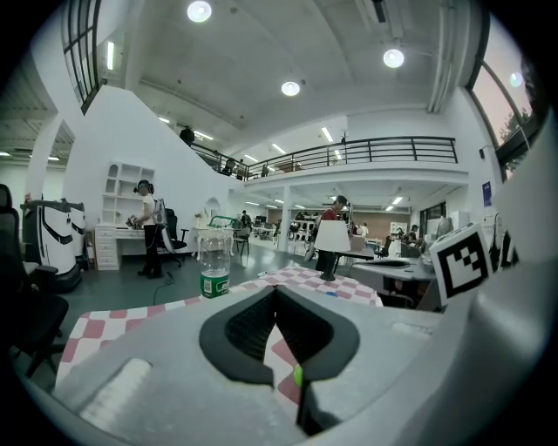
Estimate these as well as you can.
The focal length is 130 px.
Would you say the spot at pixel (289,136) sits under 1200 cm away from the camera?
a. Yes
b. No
a
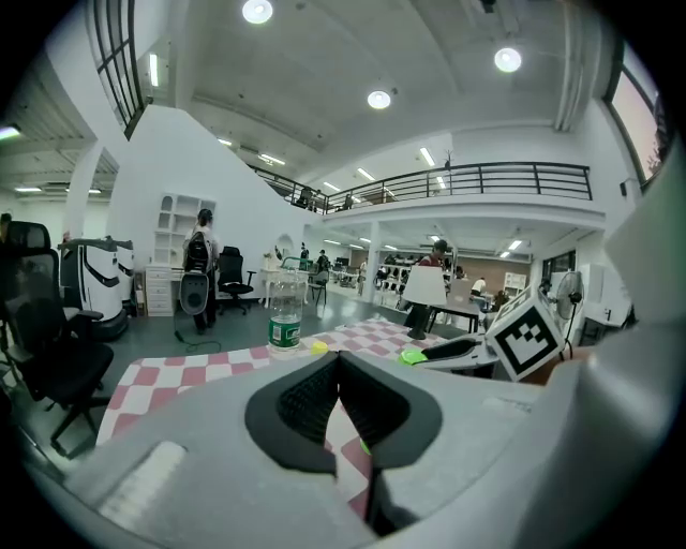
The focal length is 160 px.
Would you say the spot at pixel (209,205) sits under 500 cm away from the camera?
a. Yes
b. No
a
